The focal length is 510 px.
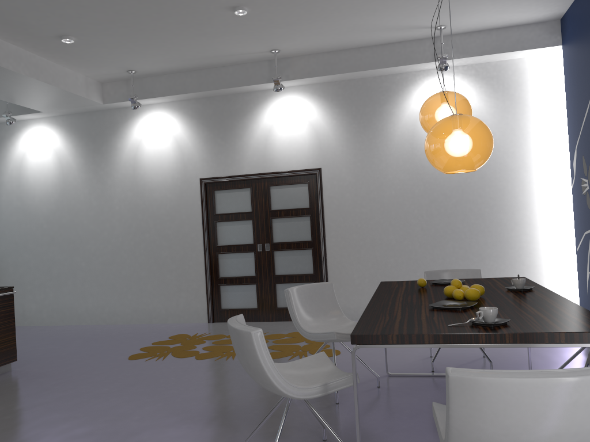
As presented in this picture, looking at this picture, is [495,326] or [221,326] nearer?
[495,326]

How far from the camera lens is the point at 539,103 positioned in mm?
6250

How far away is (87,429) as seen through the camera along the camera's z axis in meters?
3.45

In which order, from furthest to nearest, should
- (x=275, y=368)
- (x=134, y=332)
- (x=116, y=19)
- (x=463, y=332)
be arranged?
(x=134, y=332), (x=116, y=19), (x=275, y=368), (x=463, y=332)

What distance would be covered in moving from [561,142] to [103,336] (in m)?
6.27

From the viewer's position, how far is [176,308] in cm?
736

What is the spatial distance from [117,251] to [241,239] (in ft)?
6.35

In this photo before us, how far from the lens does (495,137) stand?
20.9ft

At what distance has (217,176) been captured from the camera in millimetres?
7207

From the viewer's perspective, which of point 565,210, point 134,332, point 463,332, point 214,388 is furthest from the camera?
point 134,332

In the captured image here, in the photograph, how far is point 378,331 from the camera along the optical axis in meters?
2.32

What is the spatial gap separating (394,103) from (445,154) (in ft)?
13.8

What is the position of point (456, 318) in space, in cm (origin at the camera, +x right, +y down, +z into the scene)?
(79, 48, 252)

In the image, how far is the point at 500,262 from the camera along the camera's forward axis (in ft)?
20.8

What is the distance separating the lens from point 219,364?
16.2ft

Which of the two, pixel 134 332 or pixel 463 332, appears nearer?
pixel 463 332

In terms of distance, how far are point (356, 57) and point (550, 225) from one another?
10.4 ft

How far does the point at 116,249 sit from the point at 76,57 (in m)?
2.77

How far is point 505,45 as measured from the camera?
6059 mm

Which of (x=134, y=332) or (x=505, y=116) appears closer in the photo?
(x=505, y=116)

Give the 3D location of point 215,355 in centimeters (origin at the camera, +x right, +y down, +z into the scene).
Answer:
(-82, 140, 528)

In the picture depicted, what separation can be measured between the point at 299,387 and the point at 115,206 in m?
5.83

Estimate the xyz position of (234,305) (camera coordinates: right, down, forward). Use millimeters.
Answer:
(-848, 1198, 7200)
